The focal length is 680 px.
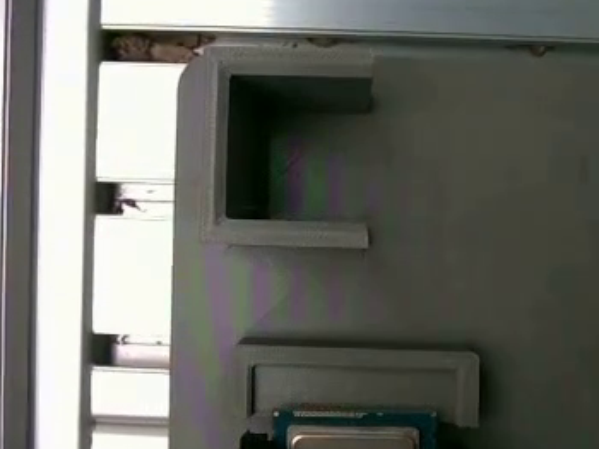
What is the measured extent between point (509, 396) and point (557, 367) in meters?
0.014

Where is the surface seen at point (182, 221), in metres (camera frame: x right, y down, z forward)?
(-0.029, -0.001, 0.173)

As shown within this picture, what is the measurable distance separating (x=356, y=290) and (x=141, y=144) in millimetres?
68

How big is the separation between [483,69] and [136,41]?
3.56 inches

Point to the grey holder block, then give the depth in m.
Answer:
(533, 309), 0.165 m

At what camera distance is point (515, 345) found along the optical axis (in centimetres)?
16.6

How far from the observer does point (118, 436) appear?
0.591 ft

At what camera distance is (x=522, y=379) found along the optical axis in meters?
0.165

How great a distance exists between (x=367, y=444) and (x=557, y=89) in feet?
0.318

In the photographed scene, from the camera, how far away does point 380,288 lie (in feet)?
0.551

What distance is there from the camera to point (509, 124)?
0.547 feet

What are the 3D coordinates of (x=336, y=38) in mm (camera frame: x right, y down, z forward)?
(10, -48, 178)

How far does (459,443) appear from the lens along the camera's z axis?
15.1 centimetres

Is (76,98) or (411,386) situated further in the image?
(76,98)

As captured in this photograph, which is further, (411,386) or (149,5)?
(149,5)

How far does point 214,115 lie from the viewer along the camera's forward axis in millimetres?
131

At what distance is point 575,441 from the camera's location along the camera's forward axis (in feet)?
0.540
